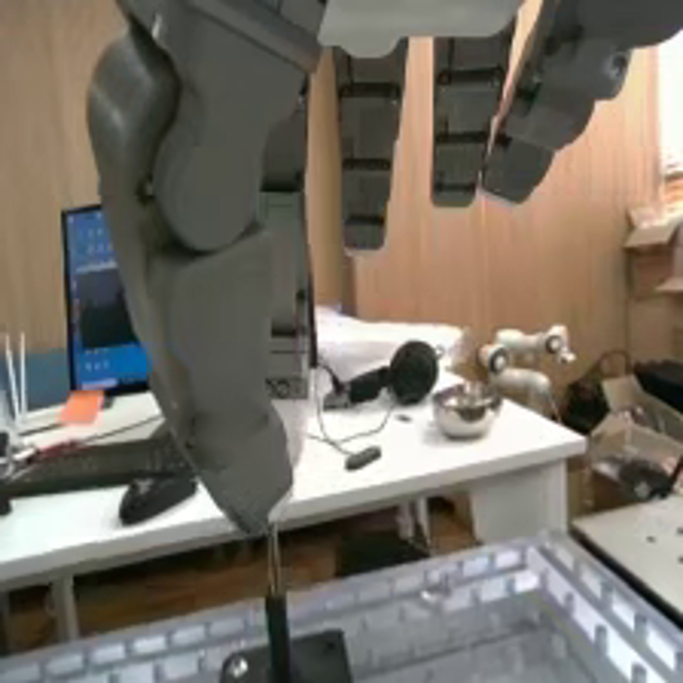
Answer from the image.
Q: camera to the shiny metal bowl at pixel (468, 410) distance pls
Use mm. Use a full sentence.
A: The distance between the lens and the shiny metal bowl at pixel (468, 410) is 684 mm.
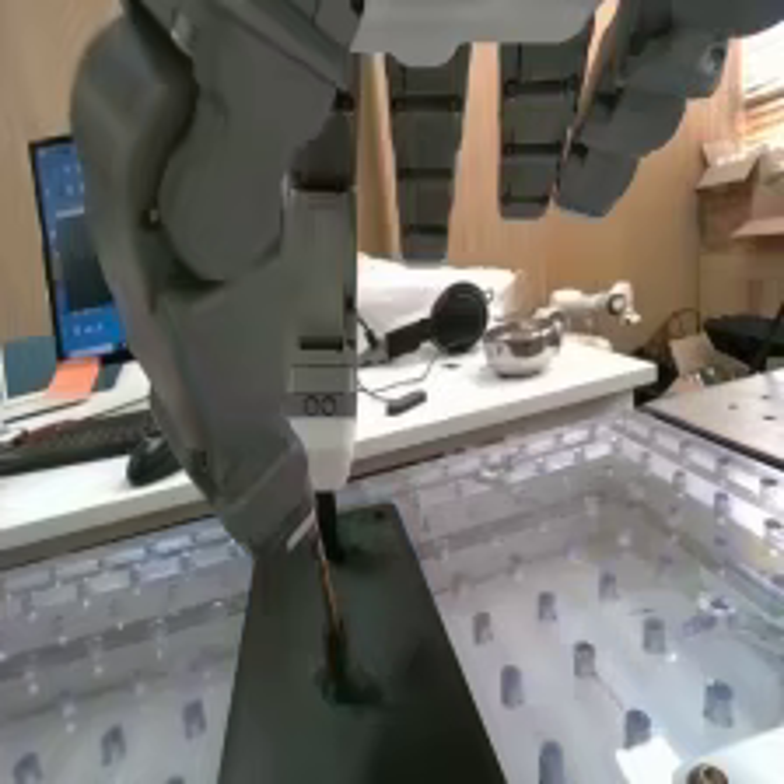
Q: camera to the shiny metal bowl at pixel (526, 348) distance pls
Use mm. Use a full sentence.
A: The distance between the lens and the shiny metal bowl at pixel (526, 348) is 687 mm.
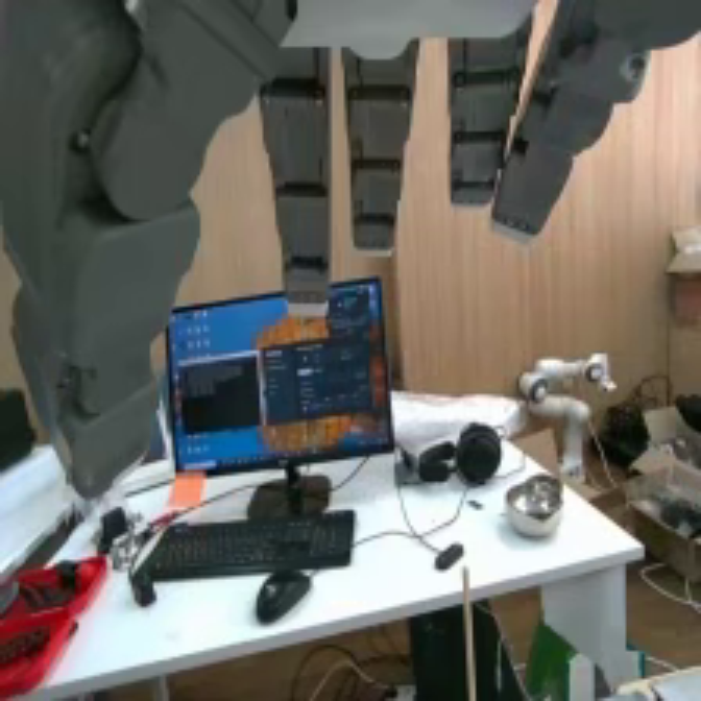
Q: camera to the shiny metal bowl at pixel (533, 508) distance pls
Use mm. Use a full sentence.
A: The distance between the lens and the shiny metal bowl at pixel (533, 508) is 821 mm.
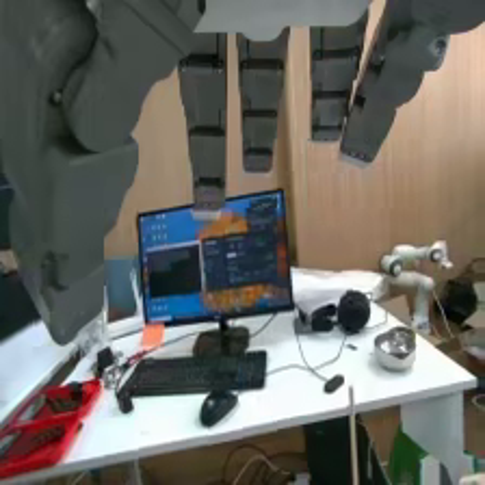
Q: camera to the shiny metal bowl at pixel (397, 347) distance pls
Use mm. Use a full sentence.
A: The distance between the lens and the shiny metal bowl at pixel (397, 347) is 803 mm.
